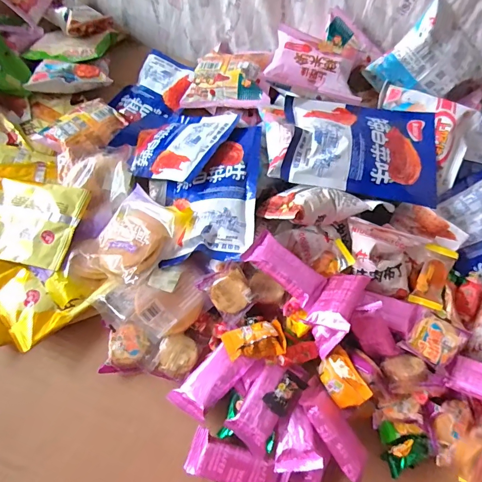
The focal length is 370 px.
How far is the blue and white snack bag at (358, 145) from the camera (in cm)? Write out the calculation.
Opposite edges: (287, 149), (437, 167)
Actual size ≈ 16.9 cm
Size in the image = √((437 - 287)² + (167 - 149)²) = 151 px
Distance from the camera = focal length × actual size / size in the image = 370 × 16.9 / 151 = 41.4 cm
